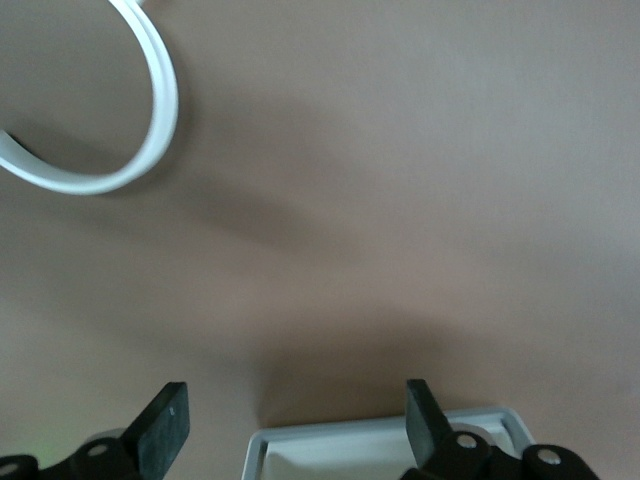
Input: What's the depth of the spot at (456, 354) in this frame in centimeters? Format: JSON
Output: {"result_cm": 38.5}
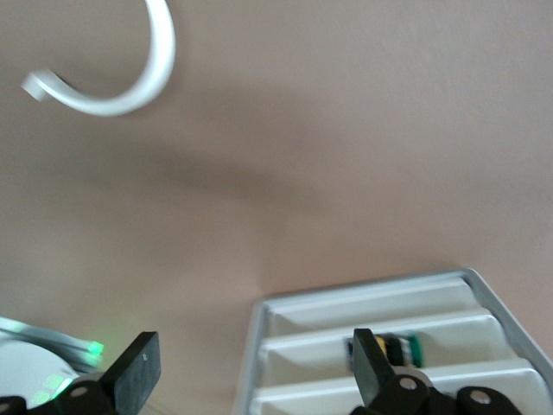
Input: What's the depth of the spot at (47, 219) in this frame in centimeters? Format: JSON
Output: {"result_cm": 44.2}
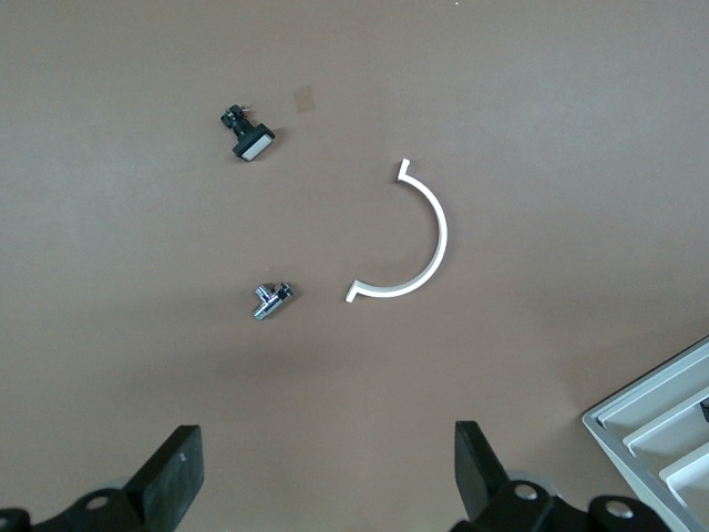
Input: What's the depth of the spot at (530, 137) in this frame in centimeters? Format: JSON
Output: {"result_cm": 52.8}
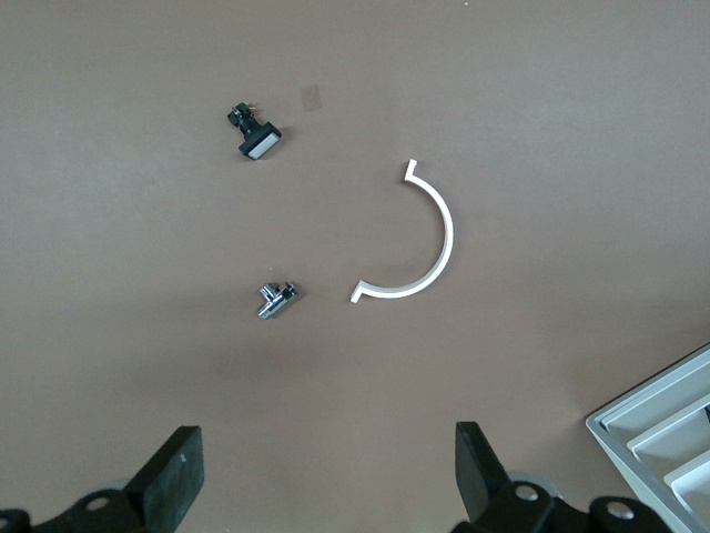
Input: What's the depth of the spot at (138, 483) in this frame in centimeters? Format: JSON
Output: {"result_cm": 11.6}
